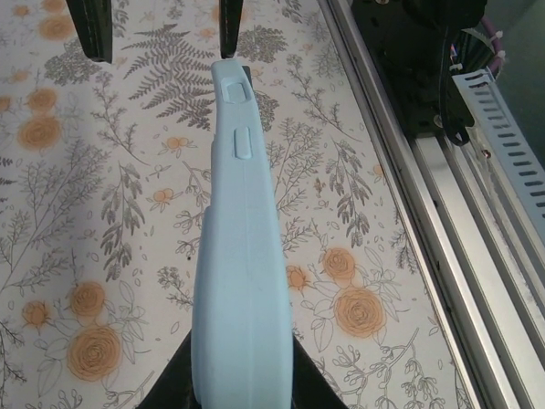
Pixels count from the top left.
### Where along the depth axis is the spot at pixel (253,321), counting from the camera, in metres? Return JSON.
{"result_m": 0.063}

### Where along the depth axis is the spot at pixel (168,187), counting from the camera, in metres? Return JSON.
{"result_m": 0.347}

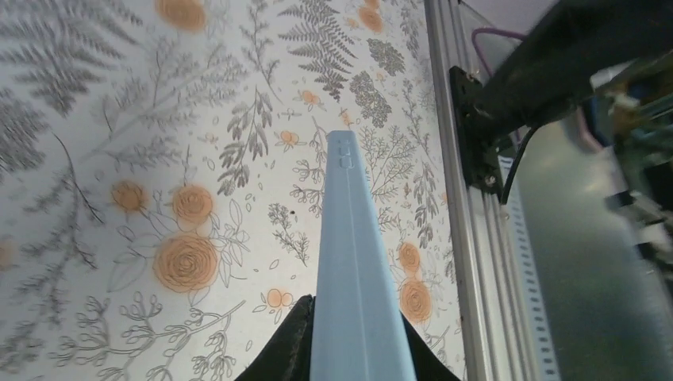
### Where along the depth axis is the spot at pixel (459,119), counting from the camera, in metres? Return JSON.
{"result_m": 0.465}

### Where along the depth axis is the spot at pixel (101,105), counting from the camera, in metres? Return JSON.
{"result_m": 0.230}

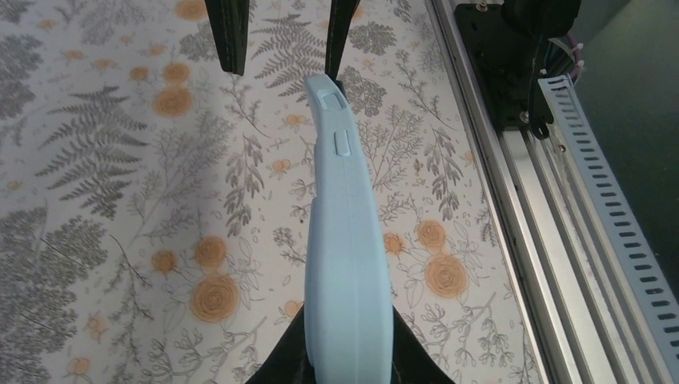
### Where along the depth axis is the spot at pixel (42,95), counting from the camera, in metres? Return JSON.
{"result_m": 0.358}

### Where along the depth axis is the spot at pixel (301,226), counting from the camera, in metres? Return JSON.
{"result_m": 0.323}

